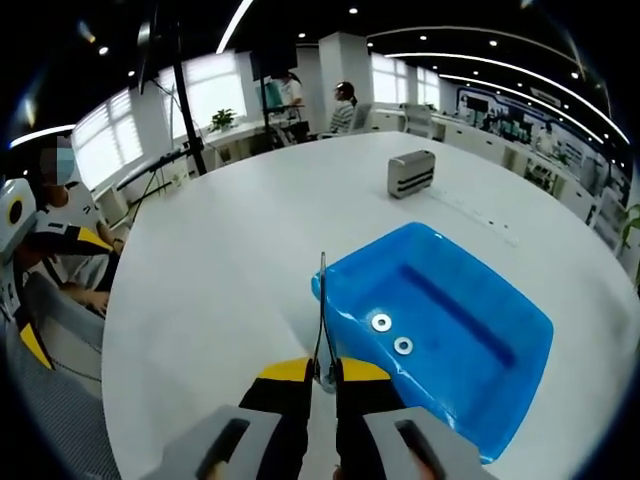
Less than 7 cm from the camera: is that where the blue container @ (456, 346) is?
no

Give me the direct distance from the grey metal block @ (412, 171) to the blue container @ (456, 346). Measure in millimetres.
I get 267 mm.

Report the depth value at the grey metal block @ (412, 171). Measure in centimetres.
29.8 cm from the camera.

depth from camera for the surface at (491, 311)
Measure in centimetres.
The depth is 12.9 cm.

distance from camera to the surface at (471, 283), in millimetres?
143 mm, roughly.

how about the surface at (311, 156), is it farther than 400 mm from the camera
yes

